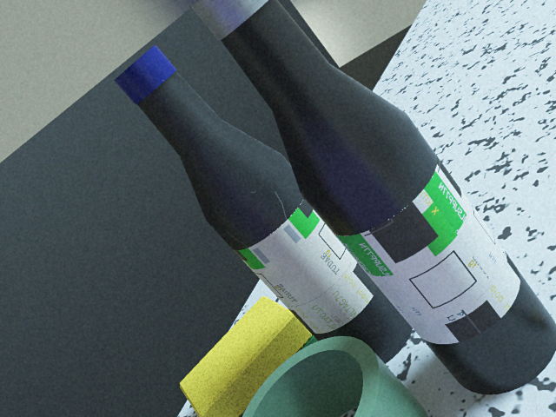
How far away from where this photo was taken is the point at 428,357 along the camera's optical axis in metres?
0.335

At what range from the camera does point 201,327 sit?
0.836m

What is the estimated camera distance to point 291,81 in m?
0.232

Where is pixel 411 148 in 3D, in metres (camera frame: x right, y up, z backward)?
(0.056, 0.025, -0.239)

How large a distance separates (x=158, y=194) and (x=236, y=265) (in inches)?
6.74

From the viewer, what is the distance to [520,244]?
1.171 ft

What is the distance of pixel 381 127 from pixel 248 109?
0.812m

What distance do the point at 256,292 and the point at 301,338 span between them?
0.148 metres

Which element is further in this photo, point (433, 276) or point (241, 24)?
point (433, 276)

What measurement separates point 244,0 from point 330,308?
18.9 cm

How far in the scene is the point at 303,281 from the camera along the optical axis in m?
0.331

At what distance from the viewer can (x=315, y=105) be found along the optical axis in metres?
0.233

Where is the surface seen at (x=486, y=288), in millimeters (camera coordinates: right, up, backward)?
(95, -36, -258)

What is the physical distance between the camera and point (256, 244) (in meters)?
0.322

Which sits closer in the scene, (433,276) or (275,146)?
(433,276)

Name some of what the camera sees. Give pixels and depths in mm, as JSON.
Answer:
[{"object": "bottle", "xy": [391, 203], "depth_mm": 238}]

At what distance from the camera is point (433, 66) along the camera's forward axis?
2.382 ft
